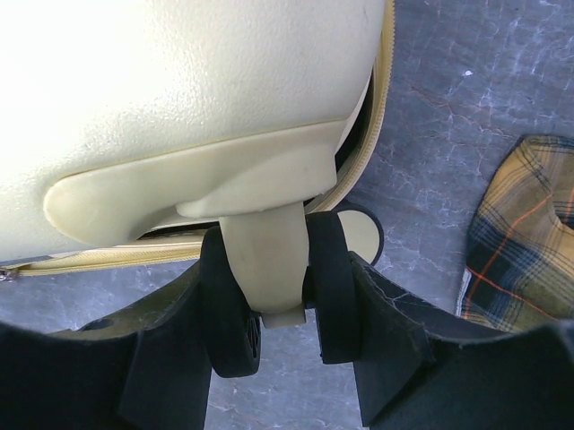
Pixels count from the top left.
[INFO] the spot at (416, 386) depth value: 6.6 centimeters.
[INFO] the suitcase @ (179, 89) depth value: 6.9 centimeters.
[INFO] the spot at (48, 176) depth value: 7.6 centimeters.
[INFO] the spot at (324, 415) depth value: 32.8 centimeters.
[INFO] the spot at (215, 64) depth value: 6.8 centimeters.
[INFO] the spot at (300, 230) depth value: 10.1 centimeters.
